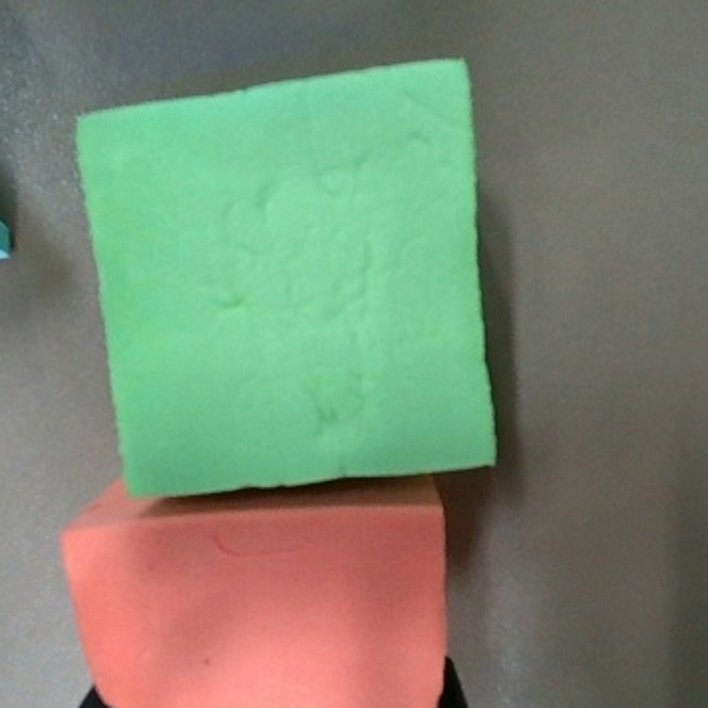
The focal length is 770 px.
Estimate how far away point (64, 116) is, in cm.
17.1
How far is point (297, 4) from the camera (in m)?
0.167
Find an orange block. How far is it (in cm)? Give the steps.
Location: (267, 667)
Edge pixels: (88, 666), (442, 666)
Apparent size = 442 - 88 = 354 px
Real size ≈ 5.7 cm
Distance = focal length · real size / apparent size = 770 · 5.7 / 354 = 12.4 cm
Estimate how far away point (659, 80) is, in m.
0.170
